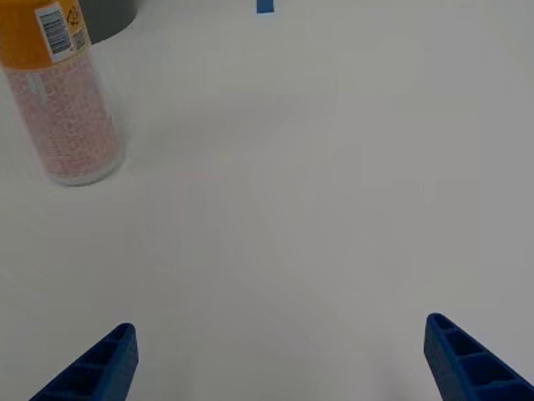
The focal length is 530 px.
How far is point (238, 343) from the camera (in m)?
0.251
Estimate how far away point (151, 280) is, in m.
0.283
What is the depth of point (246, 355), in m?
0.245
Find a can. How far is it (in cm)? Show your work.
Pixel: (35, 23)
Opposite edges: (10, 84), (88, 56)
Size in pixels = sqrt((88 - 10)^2 + (84 - 56)^2) = 83 px
Physical size ≈ 4.6 cm
Depth = focal length * physical size / size in pixels = 530 * 4.6 / 83 = 29.4 cm
